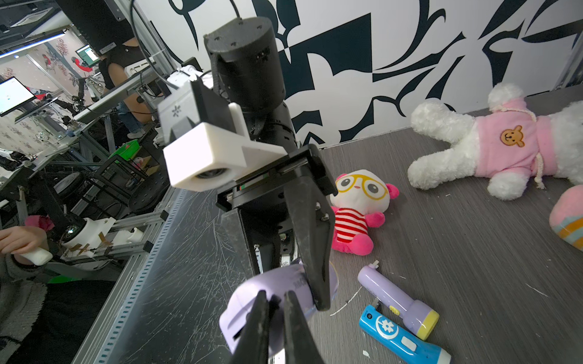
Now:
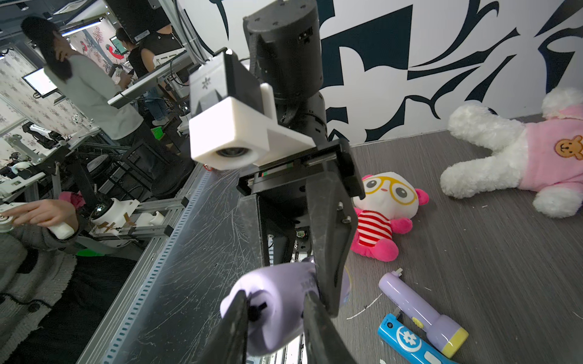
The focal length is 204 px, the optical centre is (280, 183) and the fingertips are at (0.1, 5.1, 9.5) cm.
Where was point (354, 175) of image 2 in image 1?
[325, 175]
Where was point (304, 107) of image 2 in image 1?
[271, 118]
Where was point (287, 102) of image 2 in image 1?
[254, 115]
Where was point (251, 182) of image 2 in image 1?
[230, 197]
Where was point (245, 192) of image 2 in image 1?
[225, 208]
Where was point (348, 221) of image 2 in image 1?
[326, 219]
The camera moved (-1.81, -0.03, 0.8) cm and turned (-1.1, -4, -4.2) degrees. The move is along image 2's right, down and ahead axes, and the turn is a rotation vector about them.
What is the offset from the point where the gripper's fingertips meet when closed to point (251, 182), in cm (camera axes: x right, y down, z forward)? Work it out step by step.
Same point in image 1: (230, 197)
Lens distortion: small
With the camera's turn undone = (230, 197) rotated by (1.1, 4, 4.2) degrees = (244, 190)
Parallax in y = 190 - 182 = 8 px, too small to triangulate
Depth by eye ≈ 18.6 cm
Right of the camera = (x - centre x) · depth / focal length = (251 - 280) · 18.6 / 204 = -2.6 cm
Down from the camera = (y - centre y) · depth / focal length = (182 - 183) · 18.6 / 204 = -0.1 cm
Offset = (right, down, depth) - fingertips = (-2.6, -0.1, 18.6) - (0.1, 5.1, 9.5) = (-2.7, -5.2, 9.1) cm
Between the fingers? no
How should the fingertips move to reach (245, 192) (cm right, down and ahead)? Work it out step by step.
Same point in image 1: (225, 208)
Lens distortion: small
With the camera's turn undone = (225, 208) rotated by (1.1, 4, 4.2) degrees = (239, 200)
Parallax in y = 200 - 192 = 8 px, too small to triangulate
Depth by eye ≈ 19.0 cm
Right of the camera = (x - centre x) · depth / focal length = (245 - 280) · 19.0 / 204 = -3.3 cm
Down from the camera = (y - centre y) · depth / focal length = (192 - 183) · 19.0 / 204 = 0.8 cm
Offset = (right, down, depth) - fingertips = (-3.3, 0.8, 19.0) - (0.1, 5.1, 9.5) = (-3.4, -4.3, 9.5) cm
Between the fingers? no
